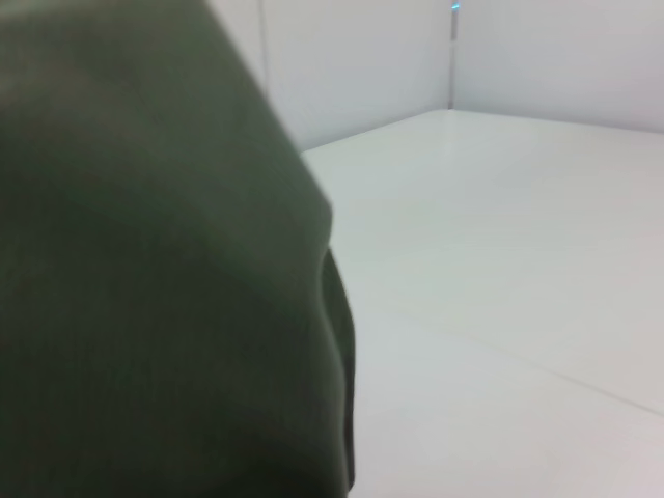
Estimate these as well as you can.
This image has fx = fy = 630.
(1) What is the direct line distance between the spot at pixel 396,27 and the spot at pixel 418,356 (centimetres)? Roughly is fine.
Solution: About 69 cm.
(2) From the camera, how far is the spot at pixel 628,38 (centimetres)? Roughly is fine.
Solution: That's 83 cm.
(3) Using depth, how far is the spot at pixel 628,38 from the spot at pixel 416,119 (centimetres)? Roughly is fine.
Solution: The distance is about 32 cm.
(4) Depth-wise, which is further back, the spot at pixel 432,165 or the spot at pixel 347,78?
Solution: It would be the spot at pixel 347,78.
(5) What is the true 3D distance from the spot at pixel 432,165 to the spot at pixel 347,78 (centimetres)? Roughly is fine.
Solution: About 22 cm apart.
